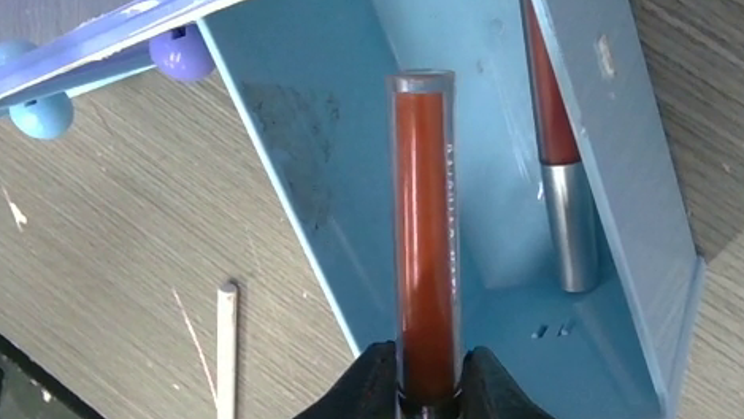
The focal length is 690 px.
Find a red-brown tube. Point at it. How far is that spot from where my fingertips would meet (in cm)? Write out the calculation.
Where the fingertips would meet: at (425, 357), depth ≈ 14.9 cm
Red-brown tube: at (421, 89), depth ≈ 11.0 cm
Ahead = object depth − fingertip depth = 11.0 − 14.9 = -3.9 cm
Right of the fingertips ≈ 0.0 cm
Down from the fingertips ≈ -4.7 cm
Straight-line distance = √(ahead² + right² + down²) = √((-3.9)² + 0.0² + (-4.7)²) = 6.1 cm
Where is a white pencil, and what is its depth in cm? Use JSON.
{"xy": [226, 395], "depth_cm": 32.2}
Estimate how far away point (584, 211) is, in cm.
18.9
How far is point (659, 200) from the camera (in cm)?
16.7
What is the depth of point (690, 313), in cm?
17.4
